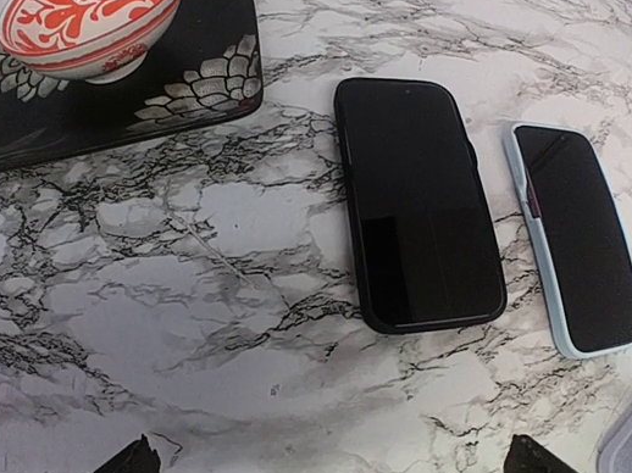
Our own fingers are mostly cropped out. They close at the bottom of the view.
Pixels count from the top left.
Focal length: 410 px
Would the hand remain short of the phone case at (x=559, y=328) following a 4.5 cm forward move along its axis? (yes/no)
yes

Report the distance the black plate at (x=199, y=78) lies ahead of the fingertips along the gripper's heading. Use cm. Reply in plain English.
Around 18.1 cm forward.

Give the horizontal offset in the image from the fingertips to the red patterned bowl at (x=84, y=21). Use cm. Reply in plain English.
Something like 16.2 cm to the left.

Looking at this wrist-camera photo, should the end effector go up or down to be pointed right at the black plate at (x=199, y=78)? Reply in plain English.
Move up in the image.

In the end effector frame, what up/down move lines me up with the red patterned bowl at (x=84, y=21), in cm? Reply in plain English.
Around 14.0 cm up, I think.

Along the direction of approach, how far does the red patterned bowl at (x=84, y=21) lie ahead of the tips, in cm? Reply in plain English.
19.2 cm more.

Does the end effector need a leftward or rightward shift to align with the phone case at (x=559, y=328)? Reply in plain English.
It's right for the phone case at (x=559, y=328).

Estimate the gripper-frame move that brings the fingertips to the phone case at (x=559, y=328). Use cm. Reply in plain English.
Move the gripper 12.3 cm to the right, 3.1 cm down and 9.9 cm forward.

